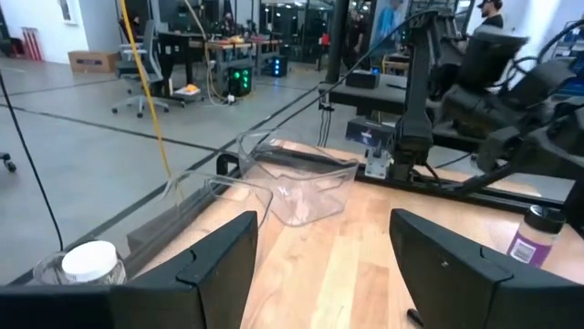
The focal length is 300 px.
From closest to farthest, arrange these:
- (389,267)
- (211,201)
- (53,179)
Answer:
(389,267)
(211,201)
(53,179)

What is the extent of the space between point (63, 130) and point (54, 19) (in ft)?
11.127

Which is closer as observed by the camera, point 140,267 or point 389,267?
point 140,267

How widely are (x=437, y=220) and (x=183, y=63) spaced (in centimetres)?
434.8

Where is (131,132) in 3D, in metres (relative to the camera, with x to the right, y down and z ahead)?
(-1.688, -0.357, 3.050)

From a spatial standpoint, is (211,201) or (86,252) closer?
(86,252)

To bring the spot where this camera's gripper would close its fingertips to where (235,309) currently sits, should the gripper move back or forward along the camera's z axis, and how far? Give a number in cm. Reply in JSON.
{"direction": "back", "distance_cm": 2.9}

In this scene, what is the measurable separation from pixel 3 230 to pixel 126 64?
253.5 cm

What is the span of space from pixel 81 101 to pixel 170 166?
241.1 cm

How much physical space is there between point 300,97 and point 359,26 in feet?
12.000

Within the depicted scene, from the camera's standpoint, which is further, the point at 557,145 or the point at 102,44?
the point at 102,44

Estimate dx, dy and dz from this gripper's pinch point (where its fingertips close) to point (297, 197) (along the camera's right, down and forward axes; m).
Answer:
(-0.004, 0.034, 0.405)

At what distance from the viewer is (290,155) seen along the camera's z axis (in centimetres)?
78.9

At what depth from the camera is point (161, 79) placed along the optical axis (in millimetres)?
3746

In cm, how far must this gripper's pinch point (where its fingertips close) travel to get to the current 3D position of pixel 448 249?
4.7

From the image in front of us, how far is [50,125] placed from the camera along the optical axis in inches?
120.19

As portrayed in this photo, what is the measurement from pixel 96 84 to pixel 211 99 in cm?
196.1

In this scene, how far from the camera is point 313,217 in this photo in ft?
1.821

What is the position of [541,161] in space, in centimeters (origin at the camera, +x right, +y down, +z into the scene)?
(29.0, -0.7, 34.2)

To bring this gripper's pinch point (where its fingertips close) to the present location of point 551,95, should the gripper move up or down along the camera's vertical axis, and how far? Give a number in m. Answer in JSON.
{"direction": "up", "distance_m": 0.113}

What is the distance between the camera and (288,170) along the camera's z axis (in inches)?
29.31

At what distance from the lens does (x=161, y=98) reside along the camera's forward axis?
4.020 metres

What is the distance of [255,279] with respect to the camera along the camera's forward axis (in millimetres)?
422

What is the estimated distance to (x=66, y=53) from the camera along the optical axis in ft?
17.164

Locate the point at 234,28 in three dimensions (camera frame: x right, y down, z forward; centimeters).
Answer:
(-98.4, -229.5, 487.3)

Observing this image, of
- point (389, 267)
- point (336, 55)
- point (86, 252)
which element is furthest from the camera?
point (336, 55)

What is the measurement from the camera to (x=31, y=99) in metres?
3.811
